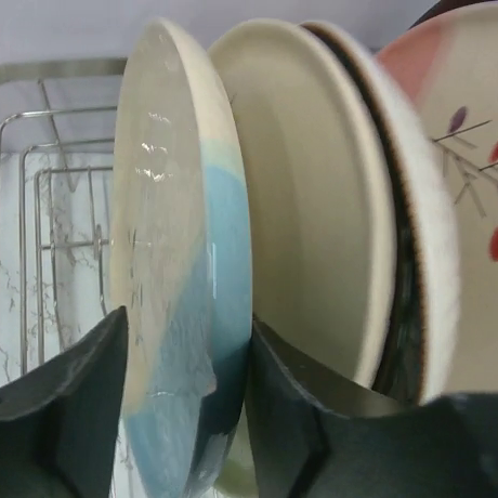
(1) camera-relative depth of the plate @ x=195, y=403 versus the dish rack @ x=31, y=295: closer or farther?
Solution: closer
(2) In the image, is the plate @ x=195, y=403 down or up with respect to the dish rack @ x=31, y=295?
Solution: down
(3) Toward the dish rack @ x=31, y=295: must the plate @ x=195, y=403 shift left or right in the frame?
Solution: left
